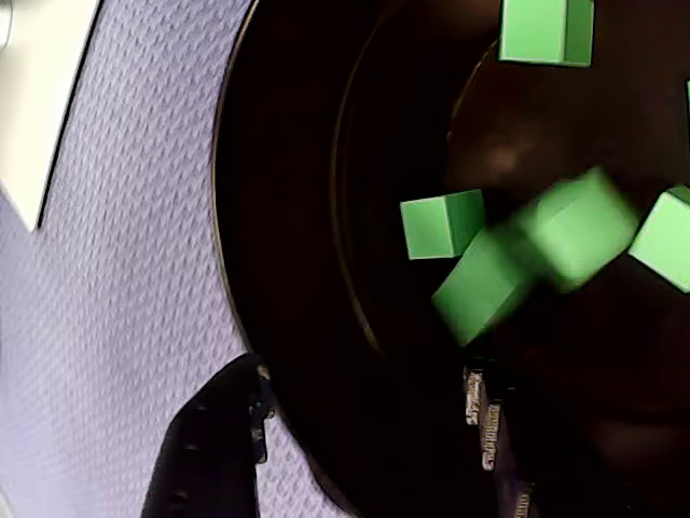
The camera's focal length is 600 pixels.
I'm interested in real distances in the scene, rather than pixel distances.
dist point (585,113) to point (645,44):
0.03 m
distance camera to point (662,142):
0.14 m
depth at point (645,44):
0.14 m
depth at point (552,137):
0.16 m
point (630,41) depth (from camera):
0.14 m
